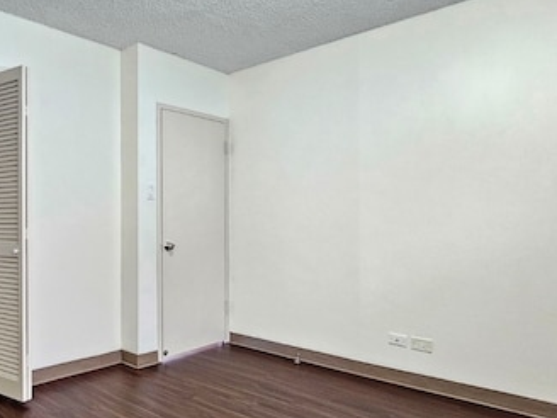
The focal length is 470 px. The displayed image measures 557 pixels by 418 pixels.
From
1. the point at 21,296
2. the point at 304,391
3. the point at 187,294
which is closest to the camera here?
the point at 21,296

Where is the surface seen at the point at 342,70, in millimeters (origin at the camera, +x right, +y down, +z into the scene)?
(462, -1097, 3981)

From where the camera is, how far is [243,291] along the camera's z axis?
4.47 metres

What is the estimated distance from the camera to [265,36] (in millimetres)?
3796

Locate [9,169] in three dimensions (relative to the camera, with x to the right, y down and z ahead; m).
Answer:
(-1.78, -0.27, 2.84)

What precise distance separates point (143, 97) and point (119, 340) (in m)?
2.04

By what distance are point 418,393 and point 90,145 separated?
3.03m

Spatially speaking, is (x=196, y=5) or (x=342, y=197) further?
(x=342, y=197)

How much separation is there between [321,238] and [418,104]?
123 cm

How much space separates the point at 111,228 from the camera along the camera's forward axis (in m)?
3.73

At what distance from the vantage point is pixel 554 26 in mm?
3217

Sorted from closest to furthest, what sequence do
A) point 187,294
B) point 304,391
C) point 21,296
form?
point 21,296 < point 304,391 < point 187,294

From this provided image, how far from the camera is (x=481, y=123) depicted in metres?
3.43

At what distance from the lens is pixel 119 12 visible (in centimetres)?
316

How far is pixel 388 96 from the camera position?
378 centimetres

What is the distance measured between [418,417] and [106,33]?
3411mm

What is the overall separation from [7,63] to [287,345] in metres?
3.17

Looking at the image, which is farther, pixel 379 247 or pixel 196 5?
pixel 379 247

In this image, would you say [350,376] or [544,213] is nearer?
[544,213]

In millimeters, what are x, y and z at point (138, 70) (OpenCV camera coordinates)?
(-1153, -1132, 3734)

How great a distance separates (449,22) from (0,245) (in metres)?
3.39

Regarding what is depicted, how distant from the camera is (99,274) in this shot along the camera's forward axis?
362cm

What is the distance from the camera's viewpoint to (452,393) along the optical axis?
344cm
